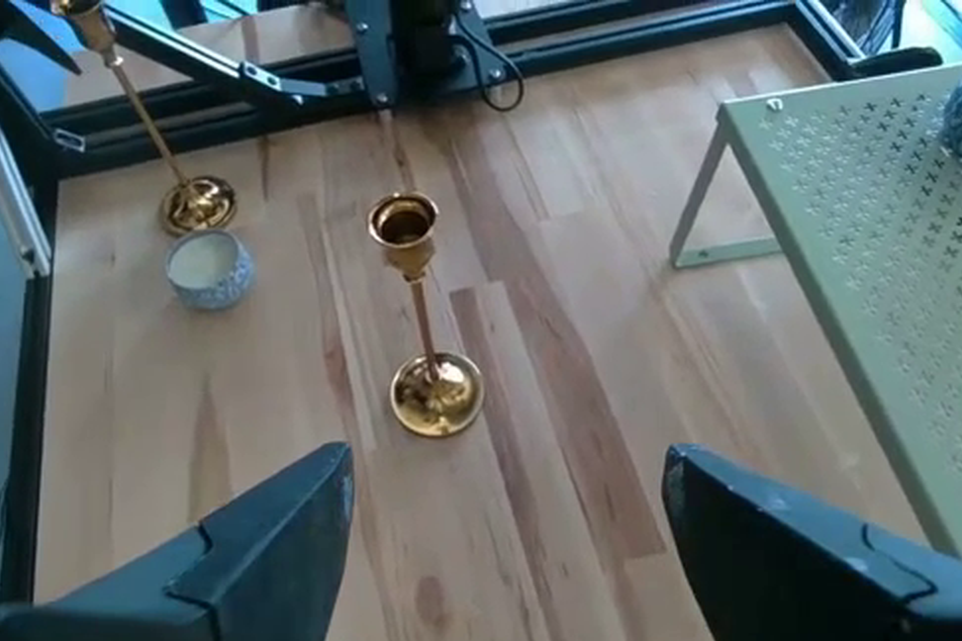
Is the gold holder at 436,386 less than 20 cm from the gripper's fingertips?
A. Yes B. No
B
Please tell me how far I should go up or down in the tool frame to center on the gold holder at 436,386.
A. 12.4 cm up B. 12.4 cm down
B
